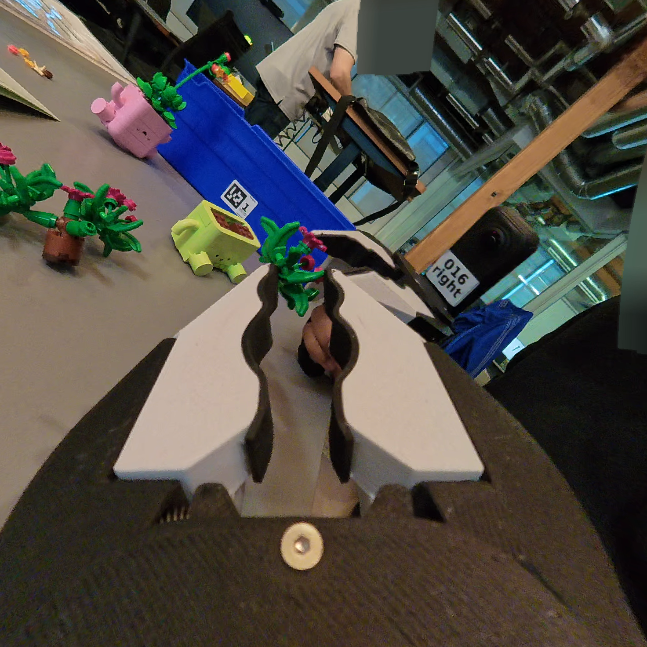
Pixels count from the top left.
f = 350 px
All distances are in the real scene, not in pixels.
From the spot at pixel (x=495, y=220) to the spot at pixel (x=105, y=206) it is 263 mm.
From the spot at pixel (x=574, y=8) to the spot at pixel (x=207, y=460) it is 3377 mm.
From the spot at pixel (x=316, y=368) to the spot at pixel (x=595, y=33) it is 3223 mm.
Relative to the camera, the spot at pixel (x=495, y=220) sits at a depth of 264 mm.
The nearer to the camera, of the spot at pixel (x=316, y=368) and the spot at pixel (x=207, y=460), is the spot at pixel (x=207, y=460).
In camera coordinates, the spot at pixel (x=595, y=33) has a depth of 2246 mm.
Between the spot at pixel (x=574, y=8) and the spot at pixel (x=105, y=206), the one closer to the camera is the spot at pixel (x=105, y=206).
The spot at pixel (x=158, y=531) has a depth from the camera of 52 mm.
